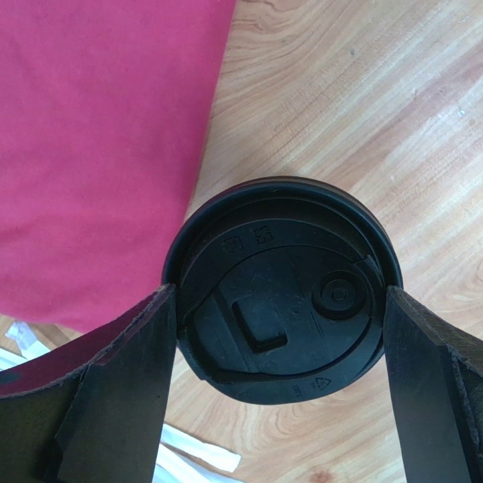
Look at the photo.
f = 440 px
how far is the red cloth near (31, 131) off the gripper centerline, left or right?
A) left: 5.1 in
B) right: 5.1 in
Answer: A
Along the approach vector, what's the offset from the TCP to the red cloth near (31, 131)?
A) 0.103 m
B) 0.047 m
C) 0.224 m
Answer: A
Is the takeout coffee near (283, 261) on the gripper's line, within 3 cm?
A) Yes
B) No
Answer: A
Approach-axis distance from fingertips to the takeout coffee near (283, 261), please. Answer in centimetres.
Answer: 0.6 cm.
